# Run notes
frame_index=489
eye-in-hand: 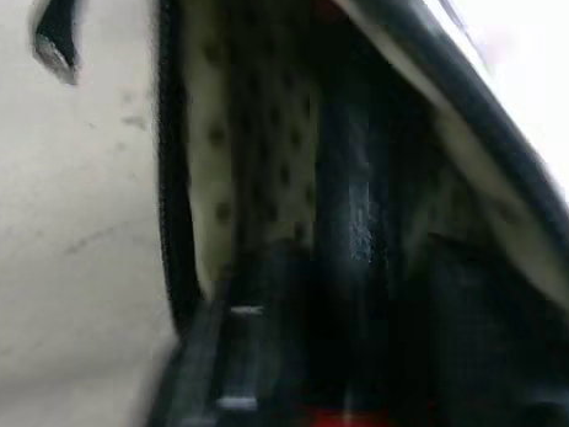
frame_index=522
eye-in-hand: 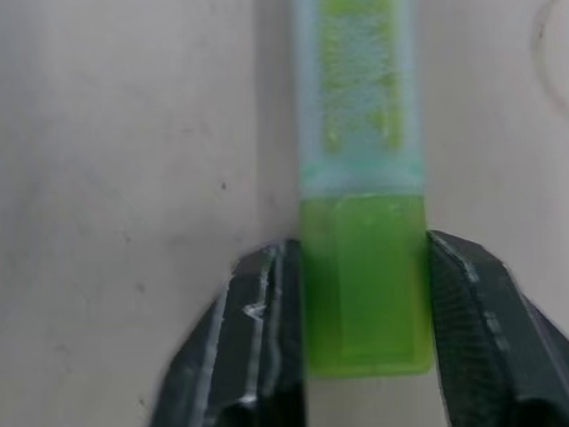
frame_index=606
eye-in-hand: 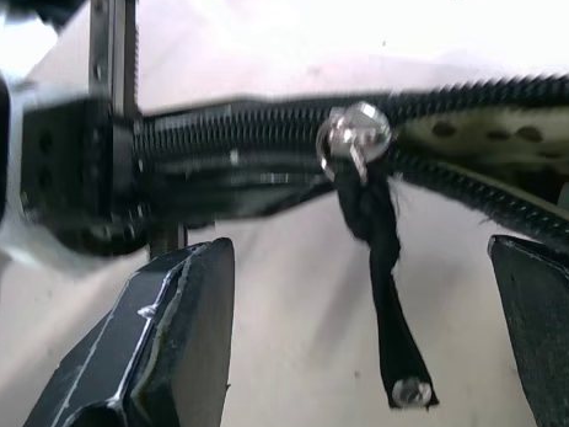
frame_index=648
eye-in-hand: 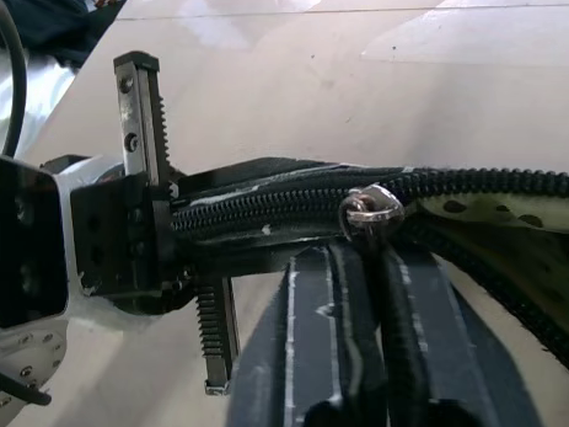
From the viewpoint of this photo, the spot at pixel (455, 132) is 9 inches away.
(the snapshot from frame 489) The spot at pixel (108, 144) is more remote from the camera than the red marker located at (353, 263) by 3 inches.
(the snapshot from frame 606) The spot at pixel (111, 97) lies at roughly 5 inches from the camera.
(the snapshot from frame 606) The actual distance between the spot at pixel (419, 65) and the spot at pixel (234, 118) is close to 6 inches.
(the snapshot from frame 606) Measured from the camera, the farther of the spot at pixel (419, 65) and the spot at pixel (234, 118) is the spot at pixel (419, 65).
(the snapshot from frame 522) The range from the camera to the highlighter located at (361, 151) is 4 inches.
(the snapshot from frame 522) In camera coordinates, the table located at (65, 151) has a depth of 4 inches.
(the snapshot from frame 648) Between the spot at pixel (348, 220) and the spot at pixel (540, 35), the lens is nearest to the spot at pixel (348, 220).
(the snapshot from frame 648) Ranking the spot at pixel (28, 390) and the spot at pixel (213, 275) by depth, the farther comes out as the spot at pixel (28, 390).
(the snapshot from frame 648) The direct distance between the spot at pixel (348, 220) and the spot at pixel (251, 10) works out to 14 inches.
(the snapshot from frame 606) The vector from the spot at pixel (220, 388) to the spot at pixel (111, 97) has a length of 3 inches.
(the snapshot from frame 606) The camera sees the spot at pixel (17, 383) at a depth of 11 inches.
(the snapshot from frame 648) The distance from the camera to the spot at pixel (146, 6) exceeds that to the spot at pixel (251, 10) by 6 inches.
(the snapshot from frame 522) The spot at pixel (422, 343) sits 3 inches from the camera.
